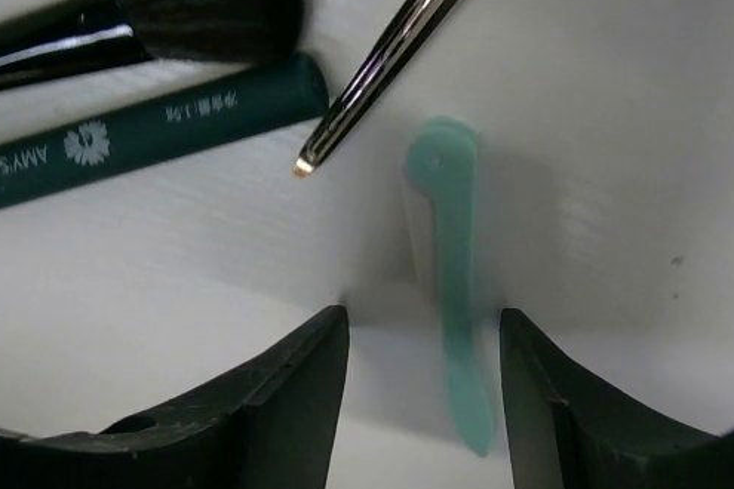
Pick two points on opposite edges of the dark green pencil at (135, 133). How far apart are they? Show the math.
True span ≈ 1.2 cm
Endpoints: (127, 105), (146, 166)
Apparent span = √((146 − 127)² + (166 − 105)²) = 64 px
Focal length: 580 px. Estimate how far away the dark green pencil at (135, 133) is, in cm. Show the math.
Depth = focal length × true span ÷ apparent span = 580 × 1.2 ÷ 64 = 10.9 cm
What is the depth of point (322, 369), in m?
0.121
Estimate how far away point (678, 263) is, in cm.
13.8
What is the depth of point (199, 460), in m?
0.062
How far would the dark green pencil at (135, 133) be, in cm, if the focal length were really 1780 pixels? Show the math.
Depth = focal length × true span ÷ apparent span = 1780 × 1.2 ÷ 64 = 33.4 cm
